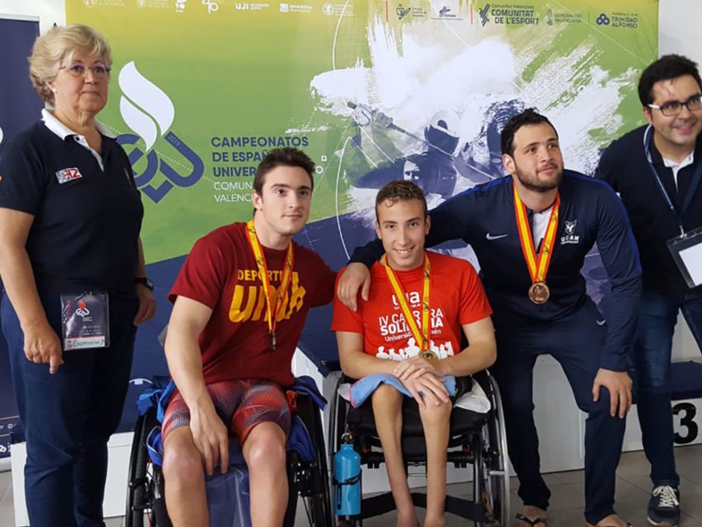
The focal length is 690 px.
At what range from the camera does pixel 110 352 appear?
2158 millimetres

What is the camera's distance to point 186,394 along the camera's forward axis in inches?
76.2

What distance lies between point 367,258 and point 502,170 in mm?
1667

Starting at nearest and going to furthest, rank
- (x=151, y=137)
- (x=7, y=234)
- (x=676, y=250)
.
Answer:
(x=7, y=234)
(x=676, y=250)
(x=151, y=137)

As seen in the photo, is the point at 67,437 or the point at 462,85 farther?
the point at 462,85

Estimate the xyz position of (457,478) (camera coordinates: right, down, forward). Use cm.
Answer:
(49, 98, 315)

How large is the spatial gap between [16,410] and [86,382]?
1862 millimetres

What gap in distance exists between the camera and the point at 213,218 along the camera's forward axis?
3534mm

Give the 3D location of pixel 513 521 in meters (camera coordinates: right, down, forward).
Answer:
(0.63, 1.00, 2.68)

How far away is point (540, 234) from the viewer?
8.23 feet

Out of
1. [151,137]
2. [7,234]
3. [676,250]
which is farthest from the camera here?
[151,137]

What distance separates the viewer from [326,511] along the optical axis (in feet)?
6.58

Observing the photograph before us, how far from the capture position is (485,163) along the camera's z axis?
3885mm

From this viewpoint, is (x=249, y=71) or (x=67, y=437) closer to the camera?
(x=67, y=437)

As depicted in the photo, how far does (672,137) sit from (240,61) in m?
2.08

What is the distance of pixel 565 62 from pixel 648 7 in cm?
62

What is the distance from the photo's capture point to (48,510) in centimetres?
202

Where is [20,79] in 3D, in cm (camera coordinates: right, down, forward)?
(-166, -92, 355)

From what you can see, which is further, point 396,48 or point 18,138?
point 396,48

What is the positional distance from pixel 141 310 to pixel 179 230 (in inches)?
49.0

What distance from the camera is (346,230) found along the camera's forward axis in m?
3.73

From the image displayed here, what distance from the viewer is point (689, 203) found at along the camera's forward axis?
8.45 feet

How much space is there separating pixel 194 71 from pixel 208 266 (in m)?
1.74
